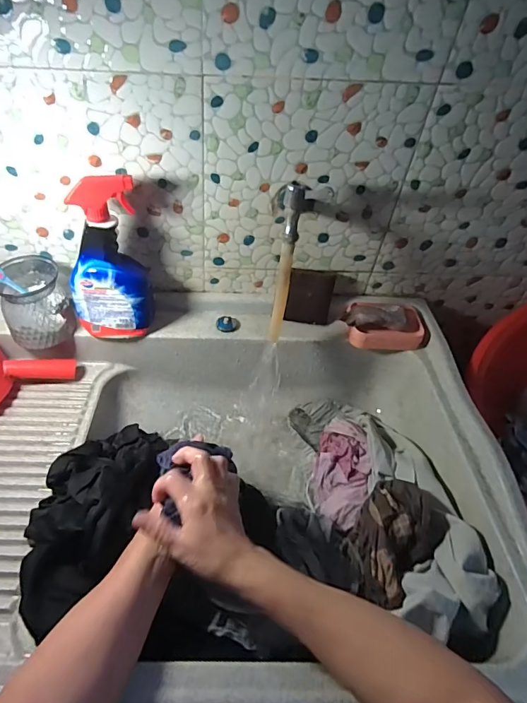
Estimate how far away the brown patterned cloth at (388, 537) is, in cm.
54.5
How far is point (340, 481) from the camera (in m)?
0.665
